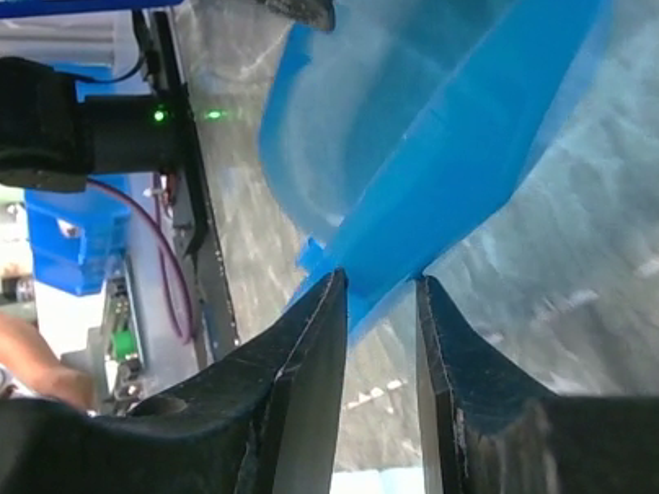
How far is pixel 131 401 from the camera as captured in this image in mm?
962

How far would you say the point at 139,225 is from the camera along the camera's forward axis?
30.69 inches

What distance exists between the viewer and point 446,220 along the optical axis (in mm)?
120

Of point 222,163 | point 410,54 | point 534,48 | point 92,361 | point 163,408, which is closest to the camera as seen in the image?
point 163,408

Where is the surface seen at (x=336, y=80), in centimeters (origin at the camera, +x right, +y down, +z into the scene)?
(0.3, -5.6, 21.5)

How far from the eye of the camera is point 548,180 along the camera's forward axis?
6.14 inches

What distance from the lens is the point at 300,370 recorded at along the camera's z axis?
9.7cm

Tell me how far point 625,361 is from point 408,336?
9.9cm

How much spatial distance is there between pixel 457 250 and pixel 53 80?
377mm

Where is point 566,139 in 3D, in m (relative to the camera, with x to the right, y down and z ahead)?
(0.057, -0.026, 0.149)

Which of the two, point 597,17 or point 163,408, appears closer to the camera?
point 163,408

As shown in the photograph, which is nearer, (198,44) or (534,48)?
(534,48)

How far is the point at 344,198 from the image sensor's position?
22.2 centimetres

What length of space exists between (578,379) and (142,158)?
414mm

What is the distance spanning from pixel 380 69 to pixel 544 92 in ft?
0.331

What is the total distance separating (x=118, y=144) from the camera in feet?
1.605

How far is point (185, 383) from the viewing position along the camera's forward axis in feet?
0.291

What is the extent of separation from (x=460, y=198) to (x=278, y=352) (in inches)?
1.77

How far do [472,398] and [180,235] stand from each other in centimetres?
47.0

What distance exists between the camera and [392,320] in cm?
24.0

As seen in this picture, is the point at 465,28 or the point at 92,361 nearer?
the point at 465,28

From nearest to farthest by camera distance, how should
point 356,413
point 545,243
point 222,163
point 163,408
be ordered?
point 163,408 < point 545,243 < point 356,413 < point 222,163

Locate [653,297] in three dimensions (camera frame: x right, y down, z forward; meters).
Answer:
(0.069, 0.011, 0.131)
